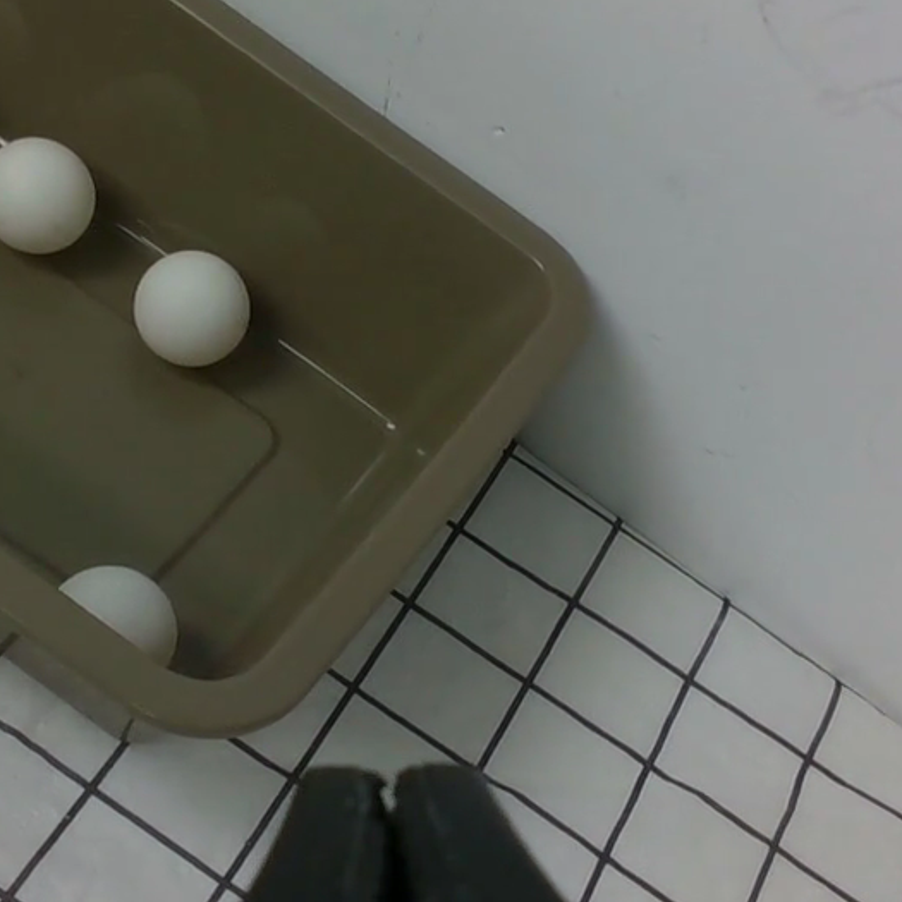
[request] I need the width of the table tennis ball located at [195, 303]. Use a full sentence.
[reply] The width of the table tennis ball located at [195, 303] is 3.9 cm.
